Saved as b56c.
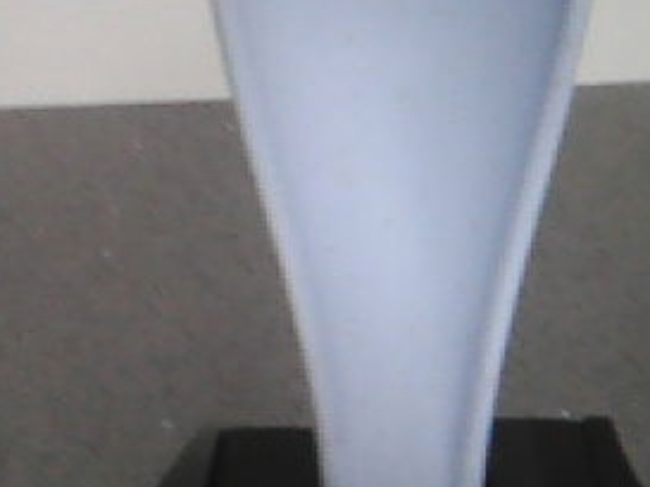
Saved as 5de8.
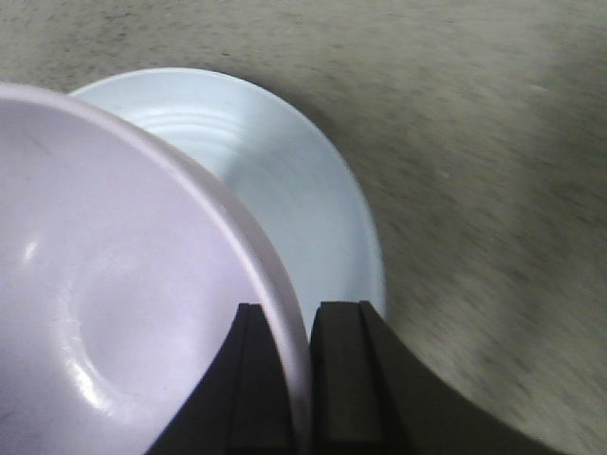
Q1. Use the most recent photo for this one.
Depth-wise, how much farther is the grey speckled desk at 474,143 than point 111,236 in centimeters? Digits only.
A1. 10.0

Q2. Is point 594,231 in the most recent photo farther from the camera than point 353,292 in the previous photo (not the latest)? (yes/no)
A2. Yes.

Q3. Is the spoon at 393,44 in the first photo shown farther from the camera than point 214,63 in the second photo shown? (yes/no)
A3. No.

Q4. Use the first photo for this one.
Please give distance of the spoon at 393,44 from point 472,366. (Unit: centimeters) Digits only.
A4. 3.0

